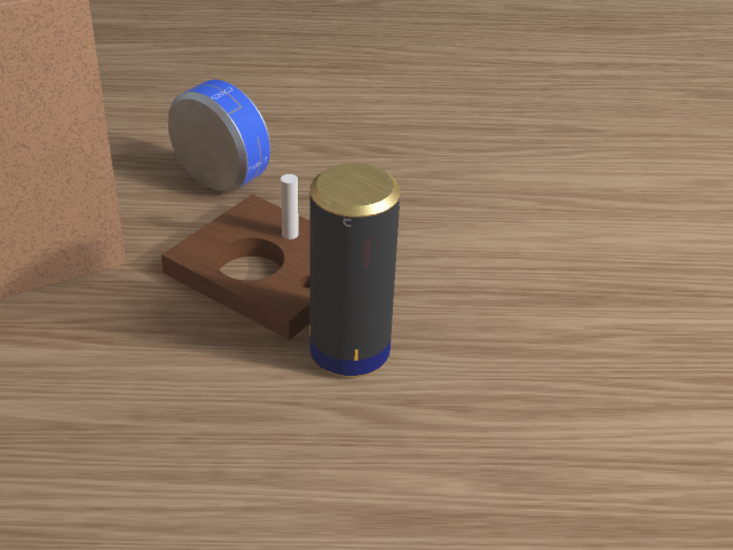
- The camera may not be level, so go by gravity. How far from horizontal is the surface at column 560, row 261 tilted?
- approx. 0°
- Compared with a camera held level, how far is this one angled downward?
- approx. 38°
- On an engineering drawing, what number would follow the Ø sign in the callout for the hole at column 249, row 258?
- approx. 0.05m
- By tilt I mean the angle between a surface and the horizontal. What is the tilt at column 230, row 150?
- approx. 89°
